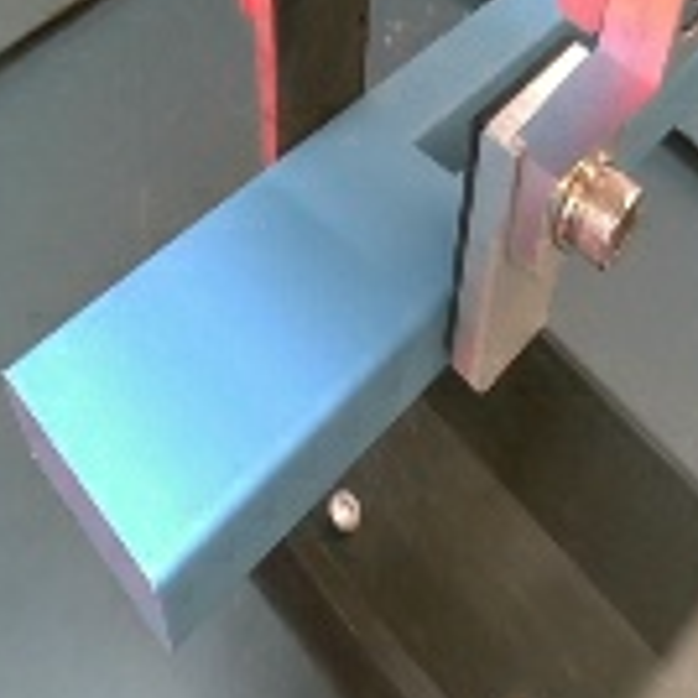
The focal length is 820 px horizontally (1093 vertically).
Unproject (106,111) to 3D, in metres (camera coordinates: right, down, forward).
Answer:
(-0.106, -0.078, 0.360)

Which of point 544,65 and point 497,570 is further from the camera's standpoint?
point 497,570

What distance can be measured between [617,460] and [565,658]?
49mm

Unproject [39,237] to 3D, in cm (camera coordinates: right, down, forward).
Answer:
(-12.5, -3.4, 33.0)

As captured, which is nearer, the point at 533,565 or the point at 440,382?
the point at 533,565

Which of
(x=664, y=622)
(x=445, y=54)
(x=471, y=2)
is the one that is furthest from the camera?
(x=471, y=2)

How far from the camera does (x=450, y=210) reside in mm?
153

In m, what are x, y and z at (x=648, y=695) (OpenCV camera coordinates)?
(0.094, 0.082, 0.253)

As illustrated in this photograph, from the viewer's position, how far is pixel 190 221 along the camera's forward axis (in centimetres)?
33.5

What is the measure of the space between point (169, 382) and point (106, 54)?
0.281 meters

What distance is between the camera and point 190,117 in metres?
0.360

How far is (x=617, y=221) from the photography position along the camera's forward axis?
114 mm

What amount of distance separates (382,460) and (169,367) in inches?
6.23

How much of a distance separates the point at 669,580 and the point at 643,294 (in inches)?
4.02

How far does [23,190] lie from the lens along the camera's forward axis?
1.116 feet

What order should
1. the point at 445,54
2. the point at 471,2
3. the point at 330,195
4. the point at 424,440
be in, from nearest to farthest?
1. the point at 330,195
2. the point at 445,54
3. the point at 424,440
4. the point at 471,2

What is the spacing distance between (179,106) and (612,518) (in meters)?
0.224

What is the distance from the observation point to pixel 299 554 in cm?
21.2

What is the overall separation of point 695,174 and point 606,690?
182 mm

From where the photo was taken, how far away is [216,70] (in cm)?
37.3

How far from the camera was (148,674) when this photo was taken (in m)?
0.255

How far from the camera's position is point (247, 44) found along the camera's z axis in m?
0.381

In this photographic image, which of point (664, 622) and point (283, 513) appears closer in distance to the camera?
point (283, 513)
